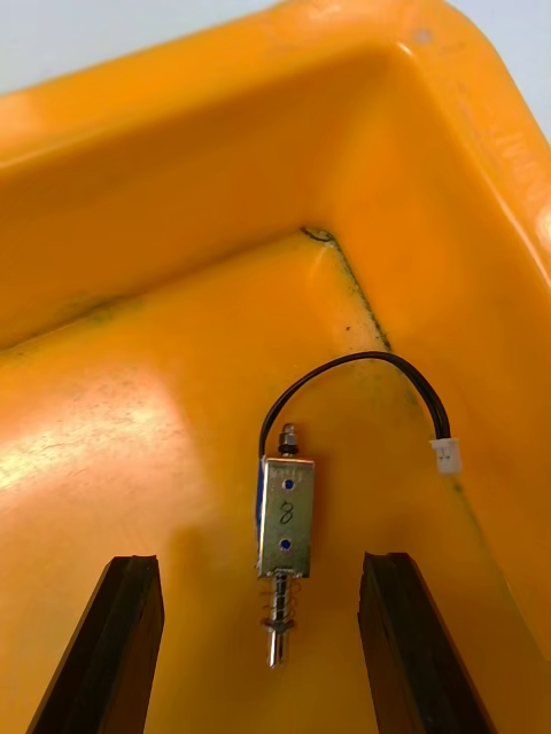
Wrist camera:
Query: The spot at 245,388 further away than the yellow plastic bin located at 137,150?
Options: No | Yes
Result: Yes
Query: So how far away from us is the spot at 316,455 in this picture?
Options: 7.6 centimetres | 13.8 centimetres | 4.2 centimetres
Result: 13.8 centimetres
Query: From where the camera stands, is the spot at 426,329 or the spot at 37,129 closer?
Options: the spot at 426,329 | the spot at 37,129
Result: the spot at 37,129
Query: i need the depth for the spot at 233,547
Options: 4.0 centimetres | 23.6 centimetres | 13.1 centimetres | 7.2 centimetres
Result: 13.1 centimetres
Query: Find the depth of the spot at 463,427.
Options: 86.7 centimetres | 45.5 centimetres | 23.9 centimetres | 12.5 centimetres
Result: 12.5 centimetres
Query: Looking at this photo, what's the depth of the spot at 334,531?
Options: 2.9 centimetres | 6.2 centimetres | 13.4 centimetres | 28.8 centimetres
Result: 13.4 centimetres
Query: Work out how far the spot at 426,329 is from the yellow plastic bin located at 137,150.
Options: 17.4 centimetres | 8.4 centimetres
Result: 8.4 centimetres
